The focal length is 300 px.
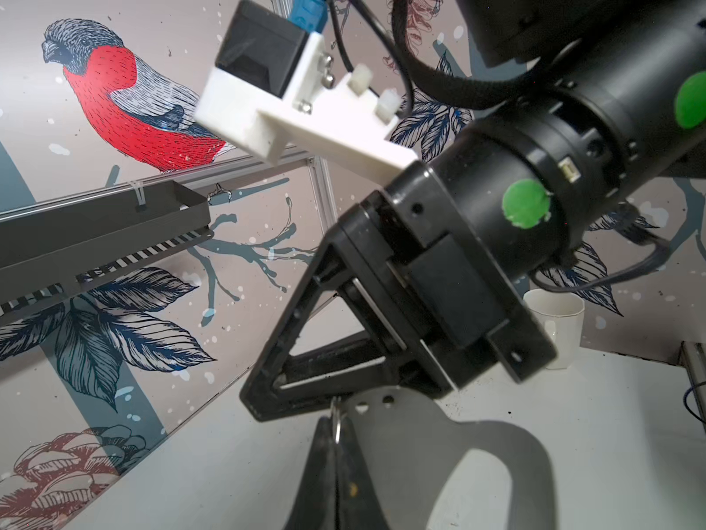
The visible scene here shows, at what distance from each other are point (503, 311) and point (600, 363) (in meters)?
0.585

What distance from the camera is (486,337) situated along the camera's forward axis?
0.339 feet

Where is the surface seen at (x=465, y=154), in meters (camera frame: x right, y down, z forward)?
(0.042, -0.040, 0.117)

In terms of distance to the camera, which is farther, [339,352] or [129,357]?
[129,357]

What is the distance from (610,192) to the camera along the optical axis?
0.111m

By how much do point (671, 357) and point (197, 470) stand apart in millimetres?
820

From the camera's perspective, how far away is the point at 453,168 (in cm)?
11.6

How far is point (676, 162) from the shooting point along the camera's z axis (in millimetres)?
116

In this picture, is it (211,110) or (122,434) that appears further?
(122,434)

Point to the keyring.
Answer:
(338, 426)

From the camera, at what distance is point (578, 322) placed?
496 mm

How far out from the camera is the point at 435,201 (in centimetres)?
9.2

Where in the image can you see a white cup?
(554, 321)

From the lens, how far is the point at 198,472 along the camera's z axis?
1.550 feet

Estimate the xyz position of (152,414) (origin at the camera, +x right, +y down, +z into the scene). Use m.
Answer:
(-0.390, 0.270, 0.556)

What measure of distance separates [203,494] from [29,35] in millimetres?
680

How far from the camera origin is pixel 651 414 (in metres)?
0.445

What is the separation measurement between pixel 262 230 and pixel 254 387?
0.656 meters
